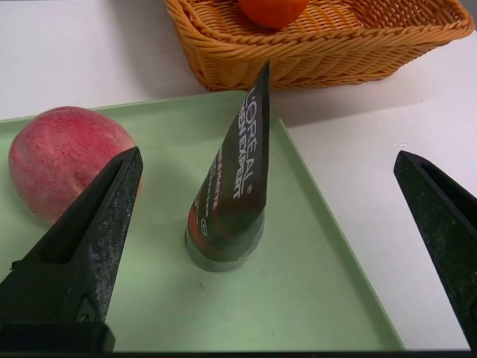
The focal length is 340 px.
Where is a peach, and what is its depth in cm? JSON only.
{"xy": [57, 157], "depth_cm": 17.4}
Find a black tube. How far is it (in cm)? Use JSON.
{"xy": [231, 199], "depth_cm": 14.4}
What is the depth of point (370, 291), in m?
0.238
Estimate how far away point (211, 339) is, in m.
0.205
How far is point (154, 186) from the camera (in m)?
0.255
